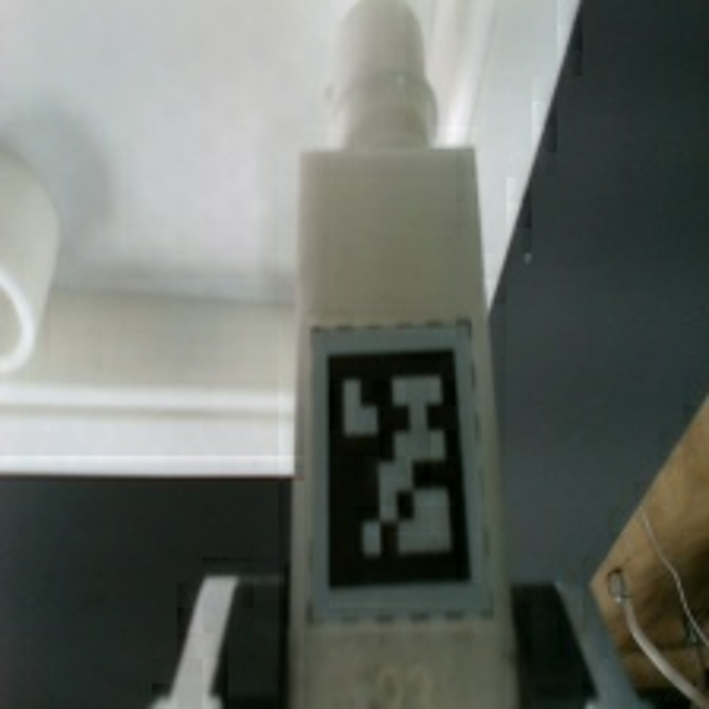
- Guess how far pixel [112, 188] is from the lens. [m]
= 0.165
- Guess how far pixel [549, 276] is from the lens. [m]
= 0.207
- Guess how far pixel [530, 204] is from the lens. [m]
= 0.189
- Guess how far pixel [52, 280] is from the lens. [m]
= 0.178
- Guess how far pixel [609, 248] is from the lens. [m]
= 0.203
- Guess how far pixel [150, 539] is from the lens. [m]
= 0.265
